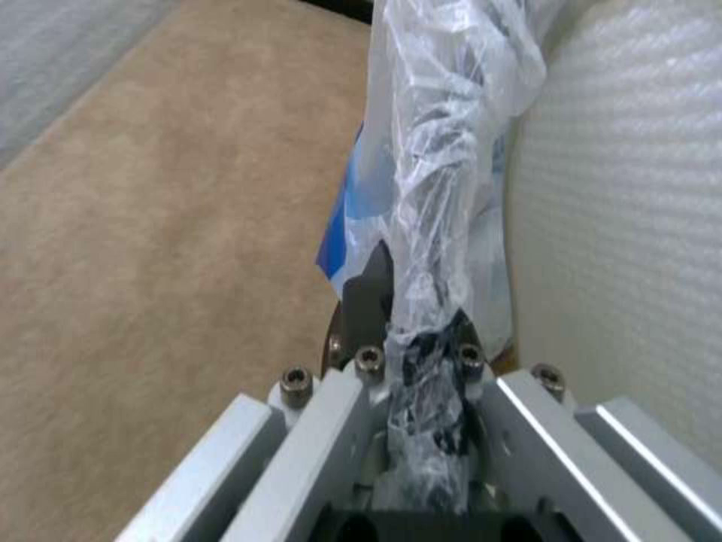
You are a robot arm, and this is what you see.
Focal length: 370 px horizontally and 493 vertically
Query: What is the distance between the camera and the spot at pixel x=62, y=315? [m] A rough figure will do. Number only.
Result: 0.43
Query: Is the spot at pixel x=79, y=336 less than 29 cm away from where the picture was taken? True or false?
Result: false
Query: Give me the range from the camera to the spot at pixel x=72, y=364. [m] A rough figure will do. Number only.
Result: 0.41
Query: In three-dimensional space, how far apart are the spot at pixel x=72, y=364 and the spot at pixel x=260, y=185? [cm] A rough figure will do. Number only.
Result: 31
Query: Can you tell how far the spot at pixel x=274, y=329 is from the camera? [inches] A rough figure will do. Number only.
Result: 19
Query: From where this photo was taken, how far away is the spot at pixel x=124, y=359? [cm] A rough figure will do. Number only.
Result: 42
